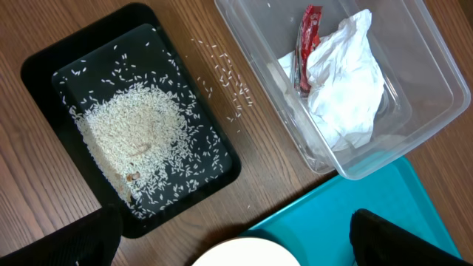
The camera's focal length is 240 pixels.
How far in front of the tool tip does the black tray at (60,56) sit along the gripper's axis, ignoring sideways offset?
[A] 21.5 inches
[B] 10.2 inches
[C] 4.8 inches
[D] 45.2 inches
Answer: [B]
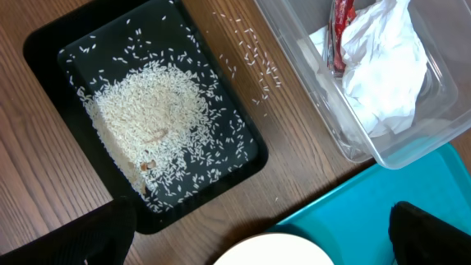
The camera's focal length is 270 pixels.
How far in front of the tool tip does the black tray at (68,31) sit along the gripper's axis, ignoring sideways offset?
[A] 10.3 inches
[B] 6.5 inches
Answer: [A]
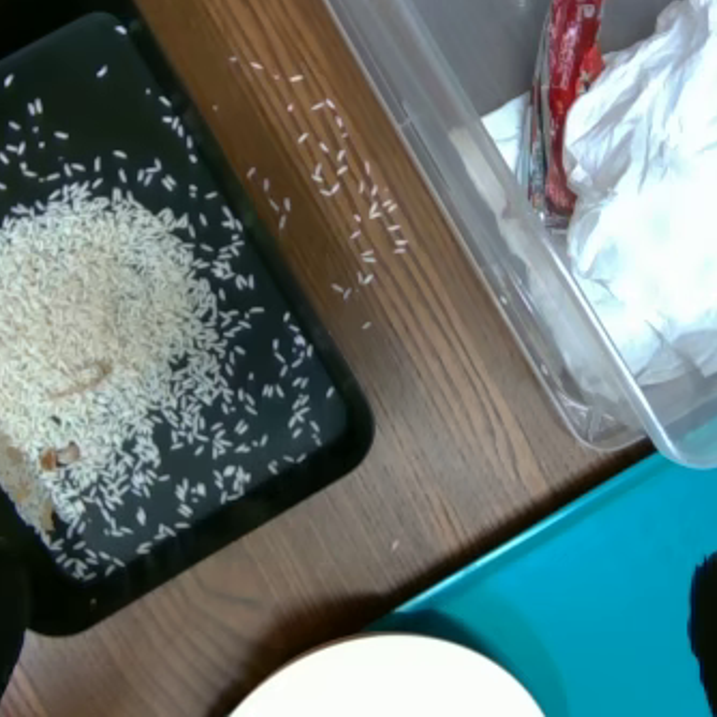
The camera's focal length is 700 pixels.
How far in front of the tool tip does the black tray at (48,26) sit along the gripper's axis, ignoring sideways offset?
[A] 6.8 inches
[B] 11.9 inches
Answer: [B]
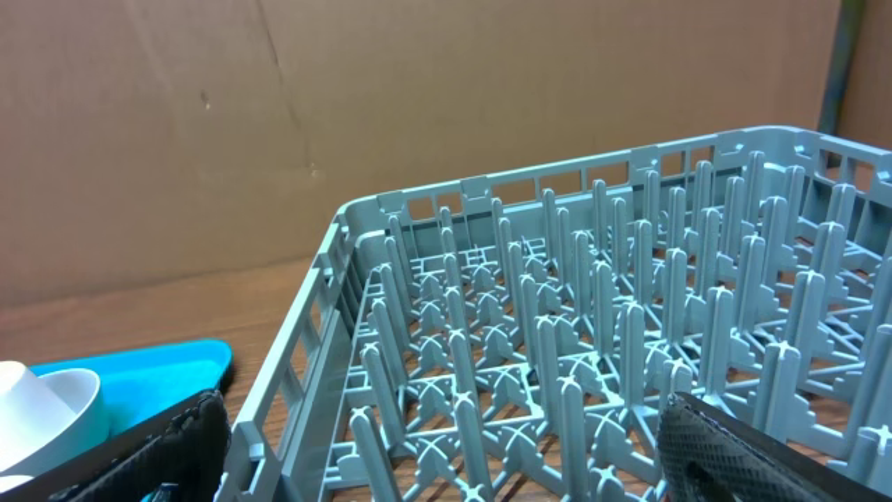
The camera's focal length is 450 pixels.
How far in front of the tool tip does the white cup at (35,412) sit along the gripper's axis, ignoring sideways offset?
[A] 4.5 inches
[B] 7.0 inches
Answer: [B]
